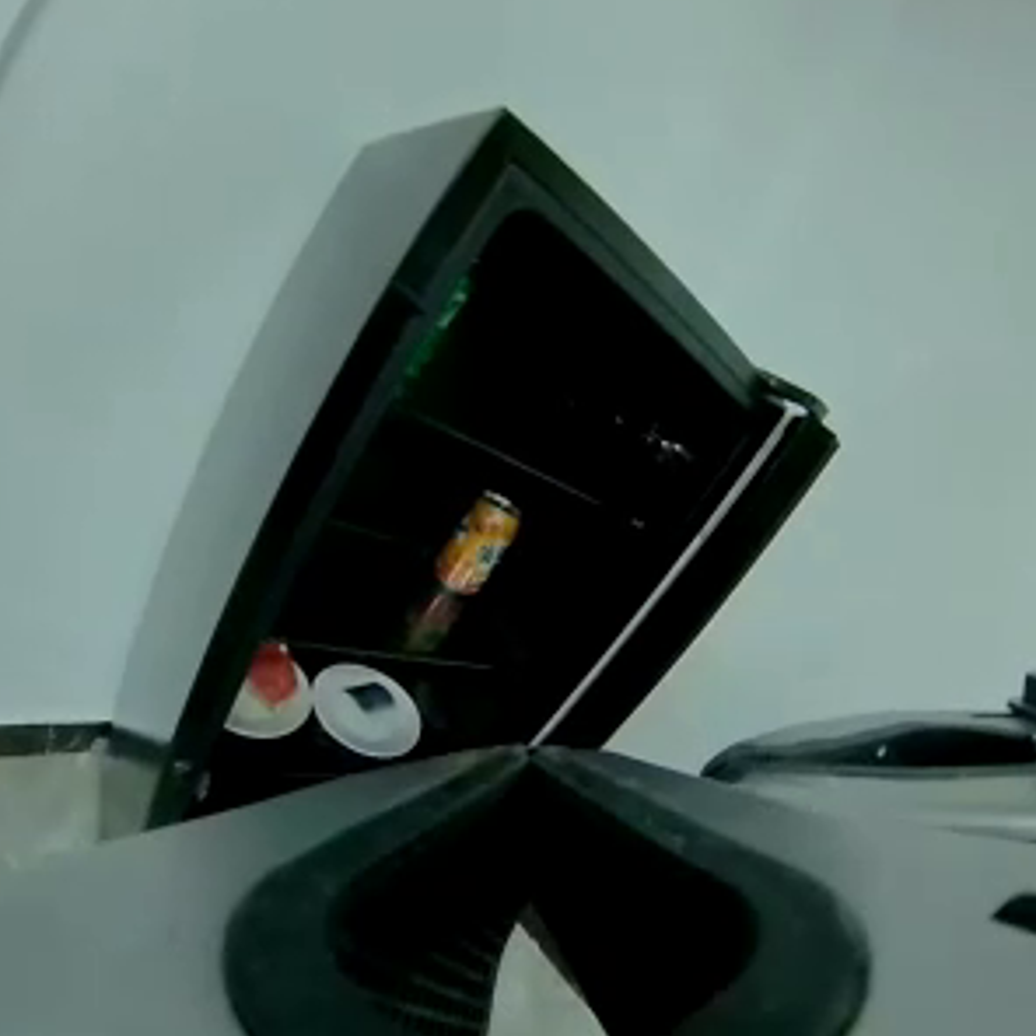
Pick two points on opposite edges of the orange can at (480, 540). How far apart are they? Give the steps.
Actual size ≈ 11.6 cm
Edges: (448, 590), (506, 502)
Size in pixels = sqrt((506 - 448)^2 + (590 - 502)^2) = 105 px
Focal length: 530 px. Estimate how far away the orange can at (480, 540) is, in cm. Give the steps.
Depth = focal length * actual size / size in pixels = 530 * 11.6 / 105 = 58.6 cm
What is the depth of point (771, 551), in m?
0.730
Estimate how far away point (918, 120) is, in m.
0.630
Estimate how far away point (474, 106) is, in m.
0.478
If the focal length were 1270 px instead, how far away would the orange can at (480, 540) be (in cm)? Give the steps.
Depth = focal length * actual size / size in pixels = 1270 * 11.6 / 105 = 140.3 cm
